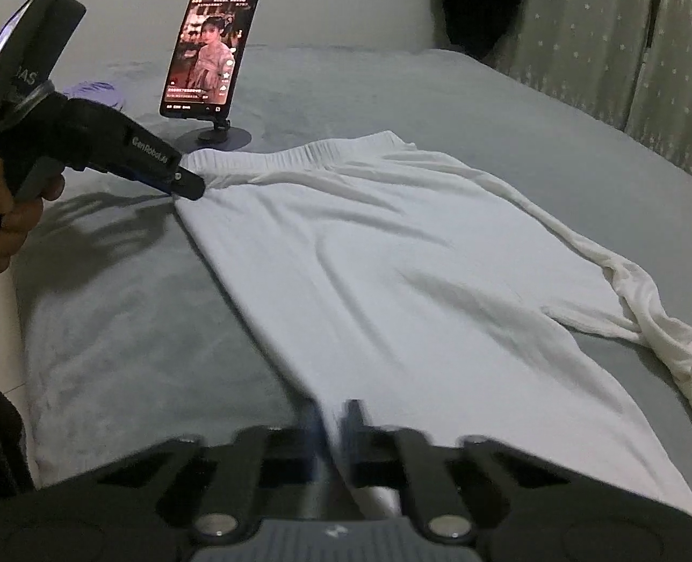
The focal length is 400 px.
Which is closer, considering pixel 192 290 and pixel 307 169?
pixel 192 290

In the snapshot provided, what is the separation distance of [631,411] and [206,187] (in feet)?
1.058

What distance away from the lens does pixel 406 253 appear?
232 mm

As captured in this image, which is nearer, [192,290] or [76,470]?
[76,470]

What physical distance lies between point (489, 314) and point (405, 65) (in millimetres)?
1027

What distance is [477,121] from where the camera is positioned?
0.609 meters

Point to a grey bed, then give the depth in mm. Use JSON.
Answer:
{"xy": [125, 322], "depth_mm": 184}

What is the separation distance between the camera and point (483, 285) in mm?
210

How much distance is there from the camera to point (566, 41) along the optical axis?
181.3 centimetres

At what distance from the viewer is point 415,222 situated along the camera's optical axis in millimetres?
285

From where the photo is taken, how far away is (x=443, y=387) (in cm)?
16.0

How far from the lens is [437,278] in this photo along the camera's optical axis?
0.208 meters

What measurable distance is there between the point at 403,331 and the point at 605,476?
0.389 ft

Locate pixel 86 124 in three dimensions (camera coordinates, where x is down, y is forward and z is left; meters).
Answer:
(-0.078, 0.152, 0.123)

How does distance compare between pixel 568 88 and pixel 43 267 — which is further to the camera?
pixel 568 88

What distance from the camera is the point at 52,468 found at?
12.2 centimetres

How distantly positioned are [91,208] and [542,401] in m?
0.328

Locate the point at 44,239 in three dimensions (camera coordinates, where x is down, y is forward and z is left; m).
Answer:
(-0.036, 0.231, 0.219)
